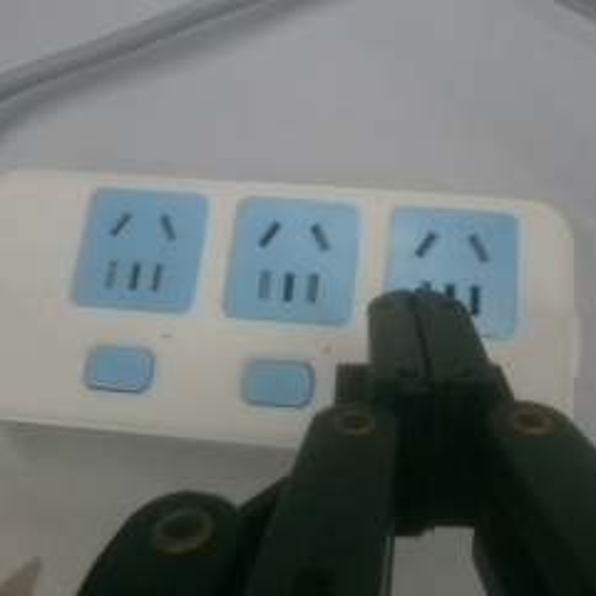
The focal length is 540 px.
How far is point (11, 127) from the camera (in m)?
0.190
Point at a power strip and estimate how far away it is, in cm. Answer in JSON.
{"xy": [157, 316], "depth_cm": 14.2}
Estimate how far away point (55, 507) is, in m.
0.160
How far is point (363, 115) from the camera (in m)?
0.187
